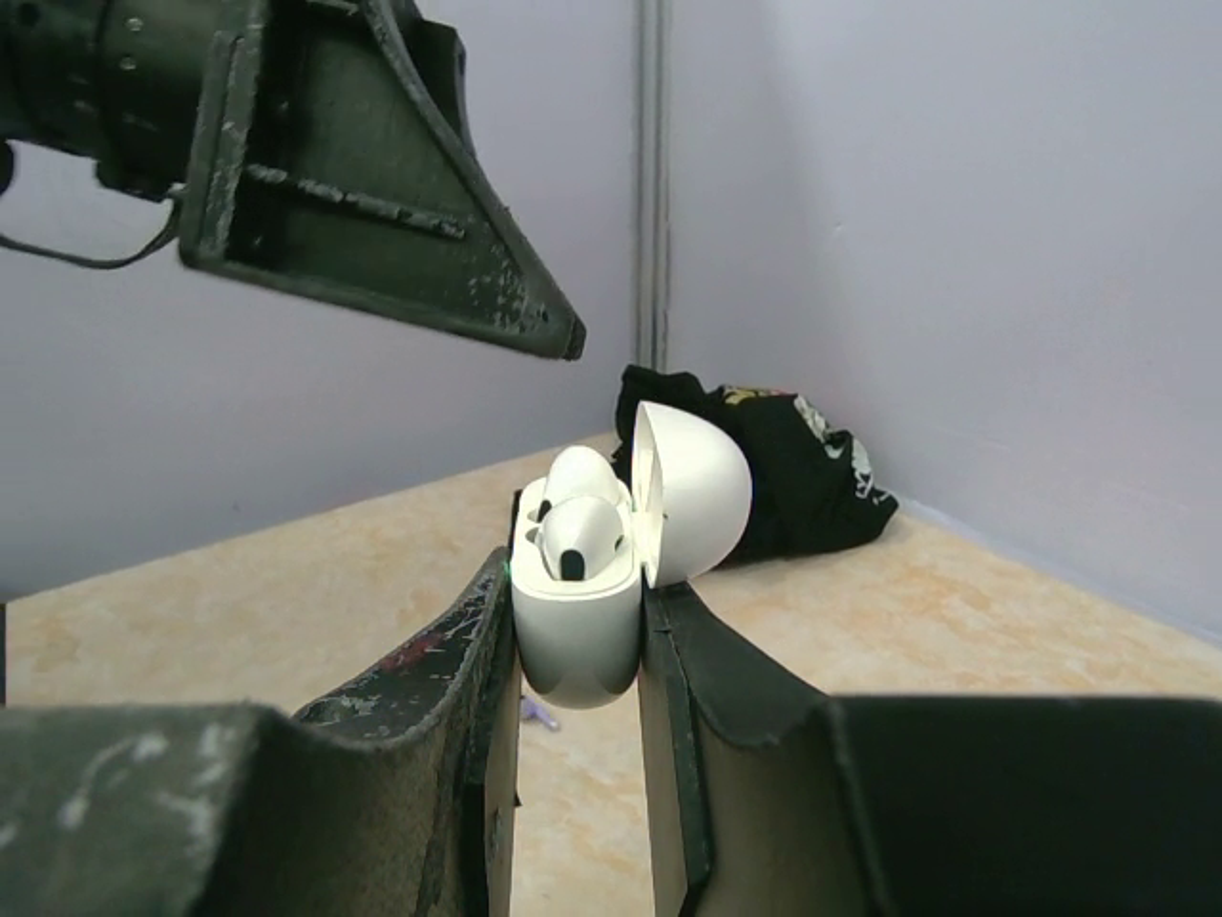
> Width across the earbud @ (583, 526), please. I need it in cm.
1.4 centimetres.
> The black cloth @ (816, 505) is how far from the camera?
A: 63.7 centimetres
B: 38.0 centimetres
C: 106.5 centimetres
A: 63.7 centimetres
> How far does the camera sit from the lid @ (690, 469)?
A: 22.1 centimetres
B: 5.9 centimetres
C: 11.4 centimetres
C: 11.4 centimetres
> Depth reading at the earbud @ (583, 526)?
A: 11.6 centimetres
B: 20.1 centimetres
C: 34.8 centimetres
A: 11.6 centimetres
